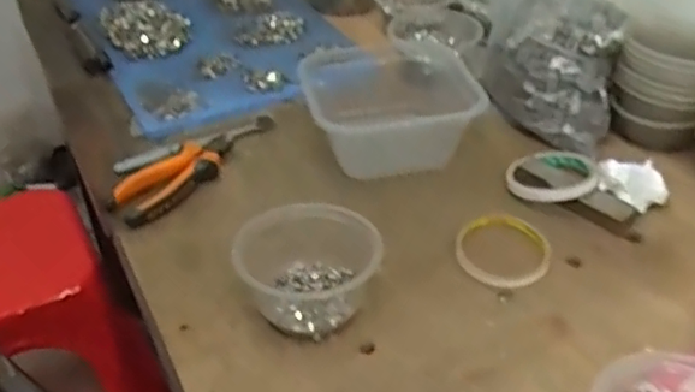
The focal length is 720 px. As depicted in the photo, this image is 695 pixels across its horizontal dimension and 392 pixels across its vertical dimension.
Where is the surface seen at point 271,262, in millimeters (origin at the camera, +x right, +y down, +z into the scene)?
(-63, 55, 590)

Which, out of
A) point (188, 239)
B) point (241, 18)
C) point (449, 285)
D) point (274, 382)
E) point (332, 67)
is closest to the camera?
point (274, 382)

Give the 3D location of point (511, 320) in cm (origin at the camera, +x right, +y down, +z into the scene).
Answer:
(13.2, 10.0, 57.5)

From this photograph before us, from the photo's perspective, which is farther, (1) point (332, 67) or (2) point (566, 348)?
(1) point (332, 67)

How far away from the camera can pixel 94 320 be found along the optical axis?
102.1cm

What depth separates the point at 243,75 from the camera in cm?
87.9

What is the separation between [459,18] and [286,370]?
583 millimetres

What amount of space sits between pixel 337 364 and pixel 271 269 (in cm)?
10.0

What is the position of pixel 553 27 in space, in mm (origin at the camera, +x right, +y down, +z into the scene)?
(209, -171, 724)

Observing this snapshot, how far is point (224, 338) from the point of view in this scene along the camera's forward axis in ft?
1.87

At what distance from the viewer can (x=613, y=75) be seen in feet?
2.43

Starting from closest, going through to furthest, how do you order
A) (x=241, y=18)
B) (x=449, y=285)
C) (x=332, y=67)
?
1. (x=449, y=285)
2. (x=332, y=67)
3. (x=241, y=18)

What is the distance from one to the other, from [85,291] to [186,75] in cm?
34.0

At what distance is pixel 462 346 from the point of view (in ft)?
1.82

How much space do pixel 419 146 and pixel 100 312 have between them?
57.8 cm

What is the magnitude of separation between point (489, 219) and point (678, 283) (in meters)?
0.17

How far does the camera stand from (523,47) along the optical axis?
73.4 centimetres

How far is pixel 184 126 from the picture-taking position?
79.8cm

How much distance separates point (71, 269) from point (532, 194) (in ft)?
2.08

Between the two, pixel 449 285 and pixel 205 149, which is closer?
pixel 449 285

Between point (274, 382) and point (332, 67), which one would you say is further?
point (332, 67)

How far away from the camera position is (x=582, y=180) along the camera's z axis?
0.69 meters

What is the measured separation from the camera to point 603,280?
0.60 metres
